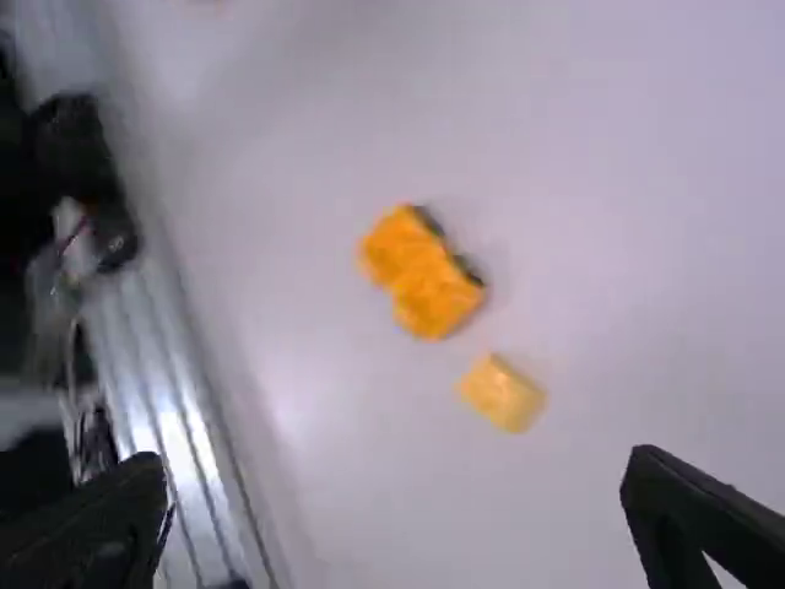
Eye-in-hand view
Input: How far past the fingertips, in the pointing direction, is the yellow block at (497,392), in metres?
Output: About 0.196 m, forward only.
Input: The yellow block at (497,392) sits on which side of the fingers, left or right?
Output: Right, no doubt.
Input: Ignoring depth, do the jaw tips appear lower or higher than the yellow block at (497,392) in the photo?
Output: In the photo, the jaw tips appear lower than the yellow block at (497,392).
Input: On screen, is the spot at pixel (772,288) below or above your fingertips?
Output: The spot at pixel (772,288) appears above the fingertips in the image.
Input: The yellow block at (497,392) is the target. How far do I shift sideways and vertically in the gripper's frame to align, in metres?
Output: The gripper should go 0.068 m to the right and 0.125 m down.
